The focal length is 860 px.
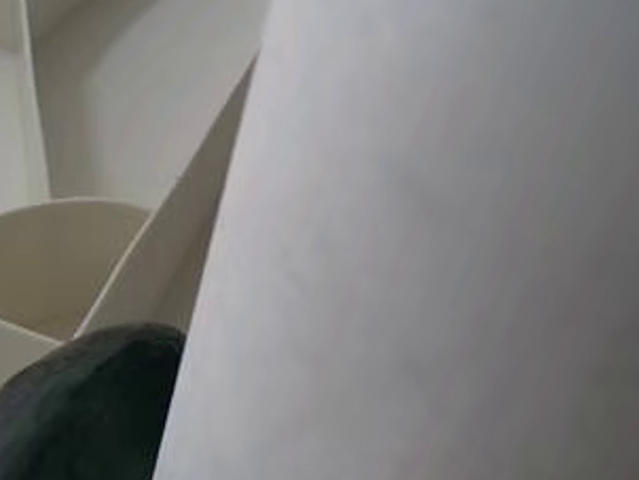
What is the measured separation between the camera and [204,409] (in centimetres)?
5.8

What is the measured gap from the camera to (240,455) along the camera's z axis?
0.185 feet

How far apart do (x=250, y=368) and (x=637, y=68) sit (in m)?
0.029

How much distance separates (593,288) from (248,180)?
2.2 cm

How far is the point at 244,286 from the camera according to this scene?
54 mm

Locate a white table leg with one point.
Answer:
(591, 250)

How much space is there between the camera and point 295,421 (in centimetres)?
5.3

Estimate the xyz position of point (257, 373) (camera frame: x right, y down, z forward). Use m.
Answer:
(-0.004, 0.008, 0.054)

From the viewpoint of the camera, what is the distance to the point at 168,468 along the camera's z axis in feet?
0.212

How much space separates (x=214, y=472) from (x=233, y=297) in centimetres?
1.3

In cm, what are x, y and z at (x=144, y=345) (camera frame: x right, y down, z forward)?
(-1.6, 1.0, 7.8)

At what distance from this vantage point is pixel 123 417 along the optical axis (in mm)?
71

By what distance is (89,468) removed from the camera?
67 mm

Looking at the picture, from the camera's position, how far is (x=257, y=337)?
5.4cm
